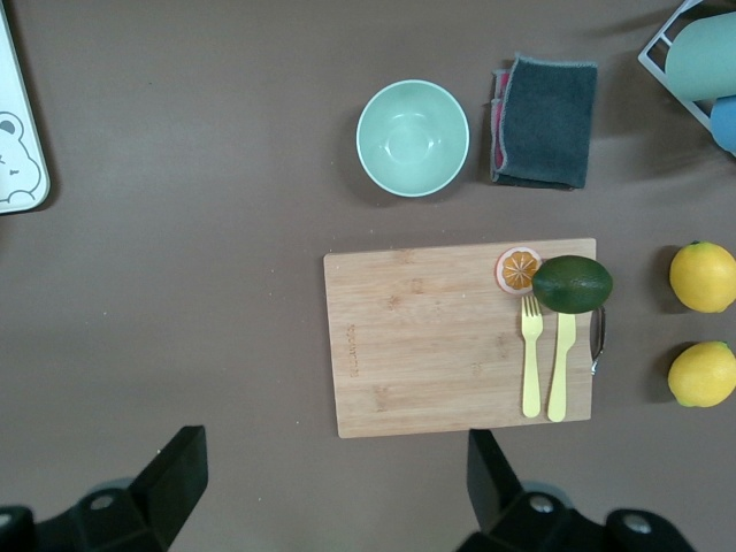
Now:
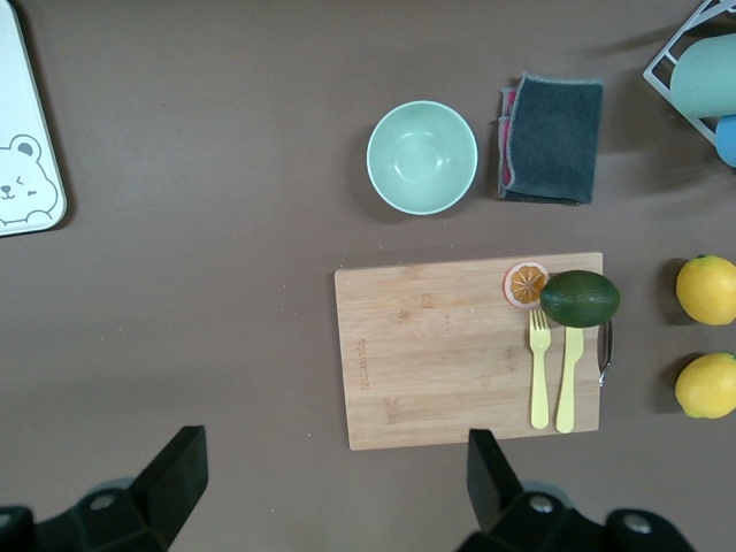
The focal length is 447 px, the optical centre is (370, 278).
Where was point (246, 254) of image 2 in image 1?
[234, 237]
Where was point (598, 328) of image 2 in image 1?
[591, 315]
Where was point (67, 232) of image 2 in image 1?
[51, 213]
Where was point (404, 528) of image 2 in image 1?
[393, 518]
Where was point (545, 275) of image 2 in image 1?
[538, 260]
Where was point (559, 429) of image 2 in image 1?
[551, 418]
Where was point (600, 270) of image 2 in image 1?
[593, 256]
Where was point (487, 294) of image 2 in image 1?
[478, 280]
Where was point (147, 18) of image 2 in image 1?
out of view
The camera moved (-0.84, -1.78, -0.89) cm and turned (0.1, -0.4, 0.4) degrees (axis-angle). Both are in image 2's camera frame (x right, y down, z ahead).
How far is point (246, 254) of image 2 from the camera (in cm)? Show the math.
Same point in image 1: (234, 237)
Lens distortion: small
With the camera's turn undone = (234, 237) rotated by (-0.1, 0.4, -0.4) degrees = (237, 239)
Shift in y = 239 − 254 = -15 px
Pixels from centre = 239 − 278 = -39 px
Depth = (focal length × move down − pixels from centre × move ahead) ÷ shift = (447 × (-1.78) − (-39) × (-0.89)) ÷ (-15) = (-795.66 − 34.71) ÷ (-15) = -830.37 ÷ (-15) = 55.4 cm
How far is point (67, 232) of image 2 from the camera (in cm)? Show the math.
Same point in image 1: (51, 213)
Lens distortion: small
With the camera's turn undone = (51, 213) rotated by (-0.1, 0.4, -0.4) degrees = (55, 216)
Shift in y = 216 − 232 = -16 px
Pixels from centre = 216 − 278 = -62 px
Depth = (focal length × move down − pixels from centre × move ahead) ÷ shift = (447 × (-1.78) − (-62) × (-0.89)) ÷ (-16) = (-795.66 − 55.18) ÷ (-16) = -850.84 ÷ (-16) = 53.2 cm
